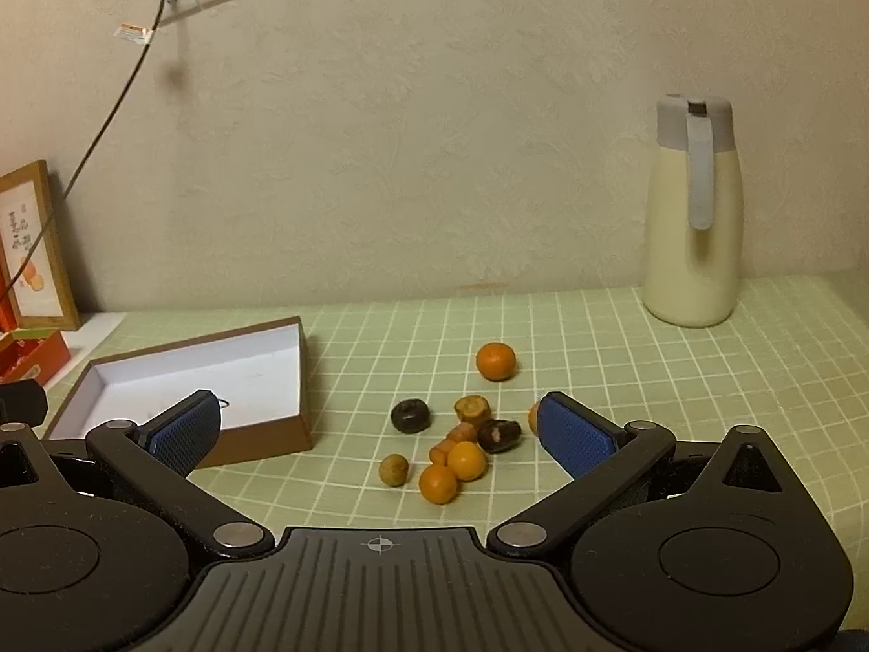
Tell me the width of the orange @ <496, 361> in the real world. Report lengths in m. 0.046m
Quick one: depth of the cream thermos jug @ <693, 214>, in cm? It's 41.5cm away.
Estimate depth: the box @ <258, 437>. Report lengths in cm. Maybe 44.3cm.
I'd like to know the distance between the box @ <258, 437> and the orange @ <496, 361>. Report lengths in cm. Estimated: 25.4cm.
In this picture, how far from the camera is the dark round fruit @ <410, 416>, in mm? About 454mm from the camera.
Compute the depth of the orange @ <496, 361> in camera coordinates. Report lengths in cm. It's 49.3cm away.
